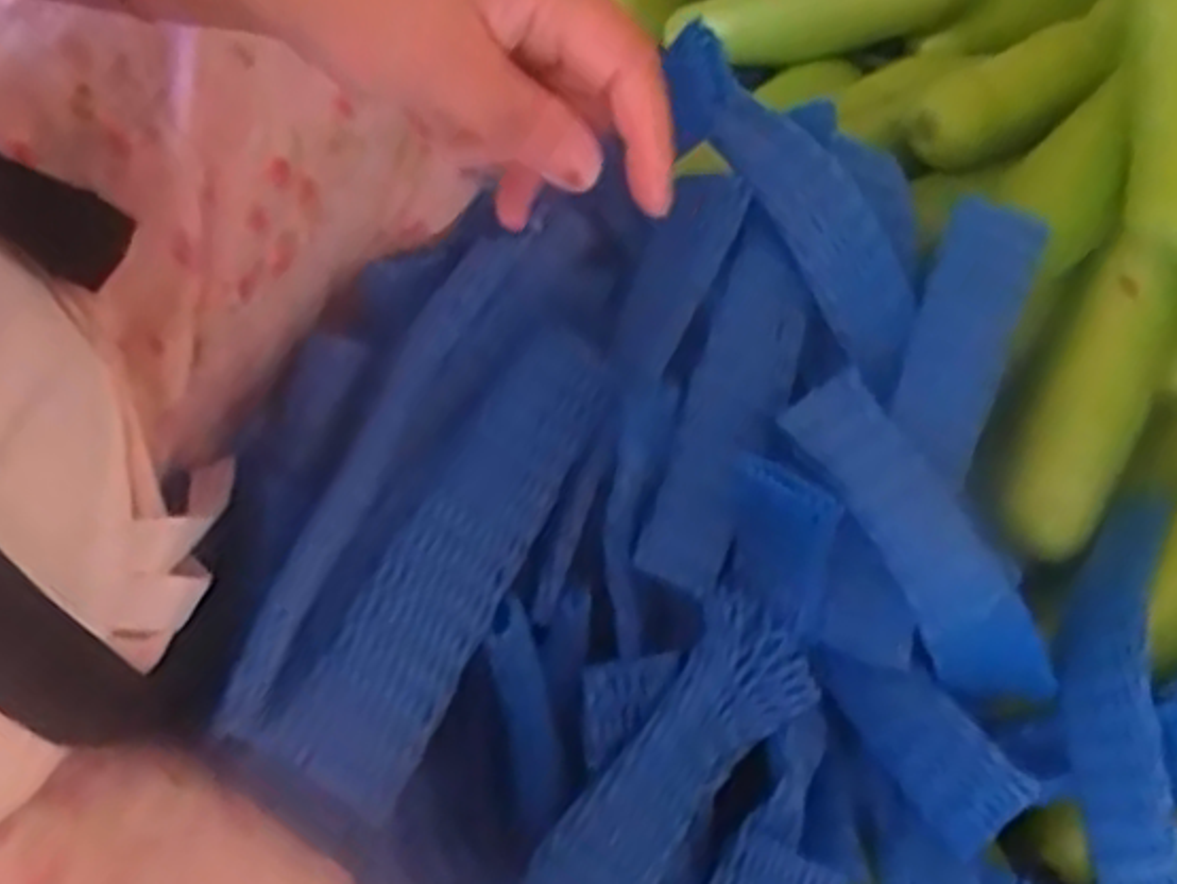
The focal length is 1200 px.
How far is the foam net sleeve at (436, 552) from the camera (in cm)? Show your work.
Opposite edges: (601, 364), (315, 787)
Real span ≈ 20.9 cm
Span in pixels = sqrt((601 - 315)^2 + (787 - 364)^2) = 511 px
Distance = focal length * real span / span in pixels = 1200 * 20.9 / 511 = 49.1 cm
